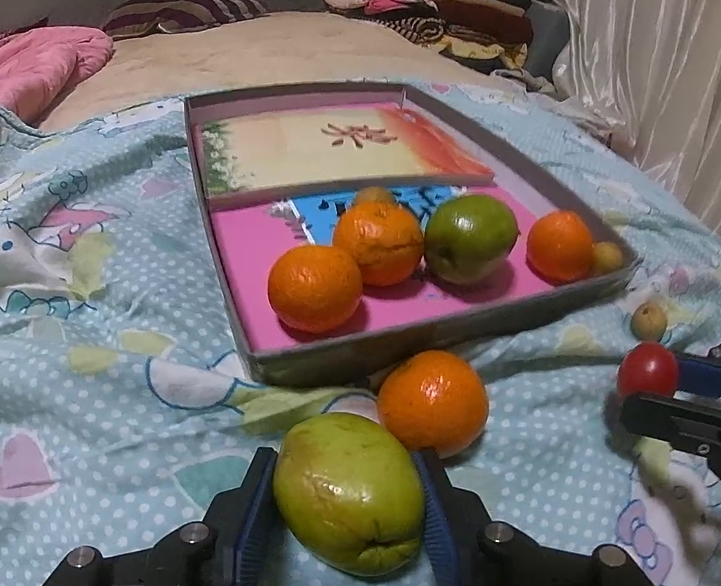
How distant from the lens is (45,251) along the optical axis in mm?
163

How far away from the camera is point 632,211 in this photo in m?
0.285

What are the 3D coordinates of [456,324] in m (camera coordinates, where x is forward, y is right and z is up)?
(0.139, 0.035, -0.011)

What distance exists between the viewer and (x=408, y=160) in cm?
27.2

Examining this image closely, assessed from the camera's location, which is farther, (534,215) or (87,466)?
(534,215)

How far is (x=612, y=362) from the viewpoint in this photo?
163 millimetres

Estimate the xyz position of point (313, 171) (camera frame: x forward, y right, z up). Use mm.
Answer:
(244, -29, 80)

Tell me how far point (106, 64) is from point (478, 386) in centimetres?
104.6

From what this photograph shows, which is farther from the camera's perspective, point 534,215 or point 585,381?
point 534,215

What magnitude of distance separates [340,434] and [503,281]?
0.138 metres

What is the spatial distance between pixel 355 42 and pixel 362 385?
89.1cm

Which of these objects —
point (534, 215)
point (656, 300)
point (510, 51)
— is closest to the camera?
point (656, 300)

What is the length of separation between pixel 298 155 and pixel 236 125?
0.082 m

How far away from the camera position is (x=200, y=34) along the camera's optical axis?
2.942ft

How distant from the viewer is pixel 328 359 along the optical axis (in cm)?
12.4

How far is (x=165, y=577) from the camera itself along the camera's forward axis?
52mm

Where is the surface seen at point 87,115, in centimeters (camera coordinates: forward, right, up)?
(36.8, -33.3, 24.1)

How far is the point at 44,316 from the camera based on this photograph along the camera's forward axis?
0.480ft

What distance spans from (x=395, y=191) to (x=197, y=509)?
21.5cm

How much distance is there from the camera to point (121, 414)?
0.344 ft

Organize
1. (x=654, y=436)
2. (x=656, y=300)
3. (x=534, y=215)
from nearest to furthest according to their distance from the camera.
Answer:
(x=654, y=436) → (x=656, y=300) → (x=534, y=215)

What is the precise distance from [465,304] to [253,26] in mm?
1232

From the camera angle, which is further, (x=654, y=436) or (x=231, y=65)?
(x=231, y=65)
